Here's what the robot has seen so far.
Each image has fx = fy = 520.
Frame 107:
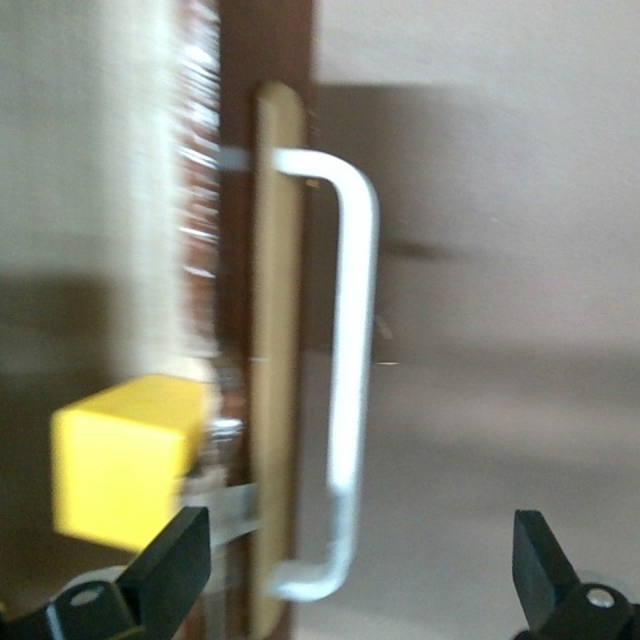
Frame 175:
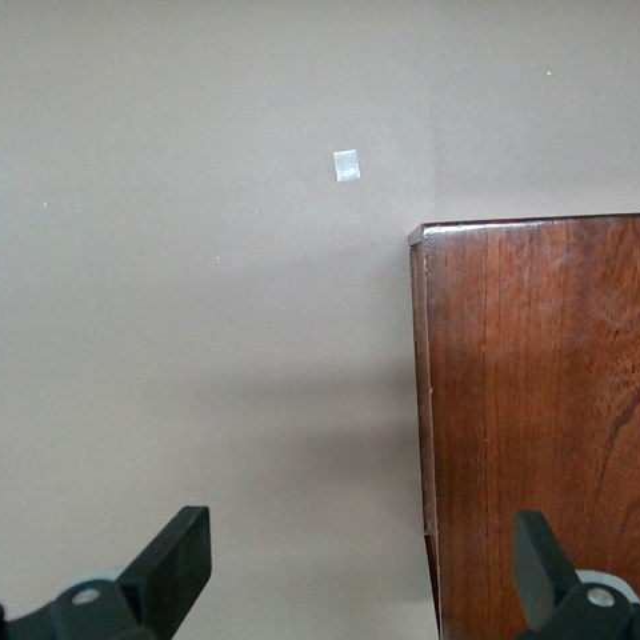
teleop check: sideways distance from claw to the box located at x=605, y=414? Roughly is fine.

Looks like 6 inches right.

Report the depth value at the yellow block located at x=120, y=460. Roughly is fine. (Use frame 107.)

Maybe 7 inches.

